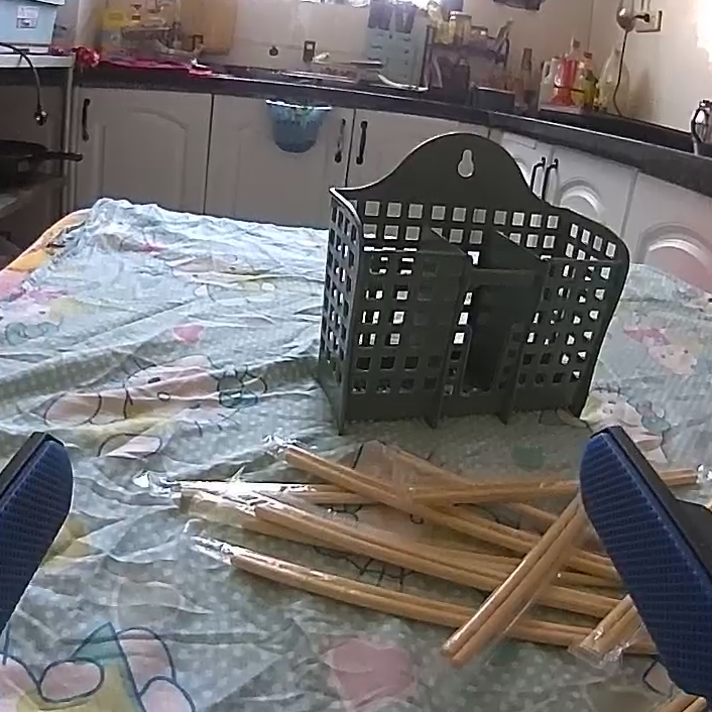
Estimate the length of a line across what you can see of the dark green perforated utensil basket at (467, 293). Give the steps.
Physical span ≈ 17.6 cm
Opposite edges: (465, 133), (478, 414)
Span in the image = √((478 - 465)² + (414 - 133)²) = 281 px
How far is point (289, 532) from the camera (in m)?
0.25
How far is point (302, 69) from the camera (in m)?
2.22
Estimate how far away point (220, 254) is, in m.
0.62
